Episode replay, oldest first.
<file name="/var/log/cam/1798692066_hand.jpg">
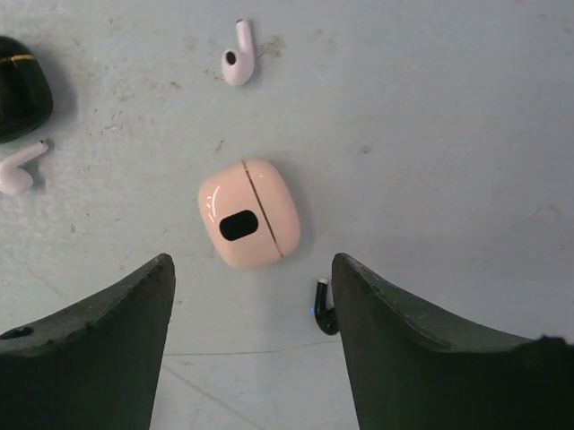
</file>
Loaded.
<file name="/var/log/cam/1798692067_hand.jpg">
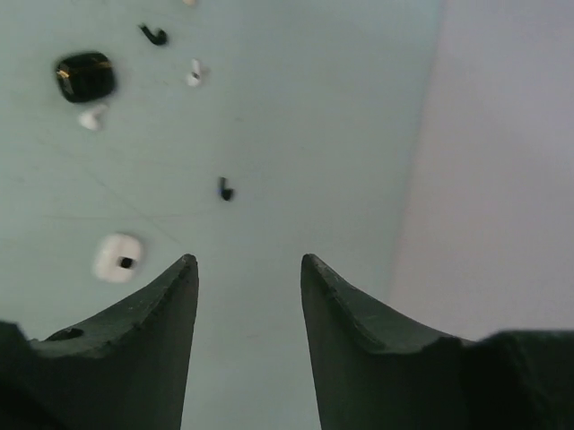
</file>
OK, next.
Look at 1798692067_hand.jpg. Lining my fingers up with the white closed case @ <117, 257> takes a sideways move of 140 millimetres left.
